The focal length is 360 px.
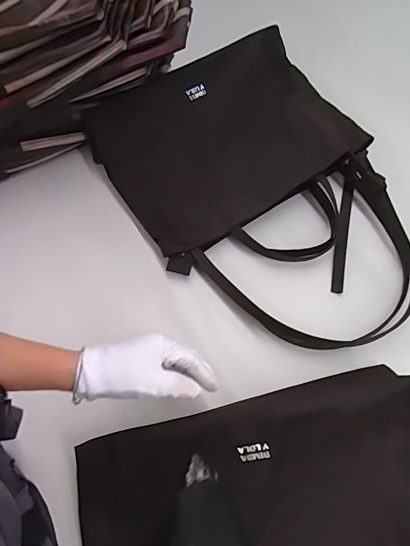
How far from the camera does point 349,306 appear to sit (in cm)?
48.9

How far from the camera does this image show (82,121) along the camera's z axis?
0.58 metres

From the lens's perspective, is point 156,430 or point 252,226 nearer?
point 156,430

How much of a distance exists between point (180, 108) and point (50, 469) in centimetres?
55.9

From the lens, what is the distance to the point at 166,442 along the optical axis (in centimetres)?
38.1

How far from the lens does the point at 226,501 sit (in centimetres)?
37.7

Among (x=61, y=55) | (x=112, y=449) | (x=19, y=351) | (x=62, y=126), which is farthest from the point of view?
(x=62, y=126)

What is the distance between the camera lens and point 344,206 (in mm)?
567

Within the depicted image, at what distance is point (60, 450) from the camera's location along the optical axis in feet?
1.45

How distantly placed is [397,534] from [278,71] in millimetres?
657

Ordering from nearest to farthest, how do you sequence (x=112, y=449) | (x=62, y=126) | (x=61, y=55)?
1. (x=112, y=449)
2. (x=61, y=55)
3. (x=62, y=126)

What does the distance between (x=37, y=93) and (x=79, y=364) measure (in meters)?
0.36

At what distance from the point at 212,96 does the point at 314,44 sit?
497 mm

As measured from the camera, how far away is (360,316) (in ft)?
1.57

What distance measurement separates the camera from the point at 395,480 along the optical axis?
0.36 metres

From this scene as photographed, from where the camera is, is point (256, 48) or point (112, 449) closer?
point (112, 449)

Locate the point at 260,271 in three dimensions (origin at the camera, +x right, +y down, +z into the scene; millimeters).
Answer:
(81, -2, 527)

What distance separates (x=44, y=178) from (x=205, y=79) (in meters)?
0.31

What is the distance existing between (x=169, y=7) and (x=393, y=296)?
545 mm

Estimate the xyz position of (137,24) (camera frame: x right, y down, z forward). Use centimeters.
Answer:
(-9.8, -36.4, 53.6)

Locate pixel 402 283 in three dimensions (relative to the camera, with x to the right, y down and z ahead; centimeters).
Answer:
(27.1, 1.4, 48.9)

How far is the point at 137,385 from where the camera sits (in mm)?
338

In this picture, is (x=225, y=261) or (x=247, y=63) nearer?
(x=225, y=261)
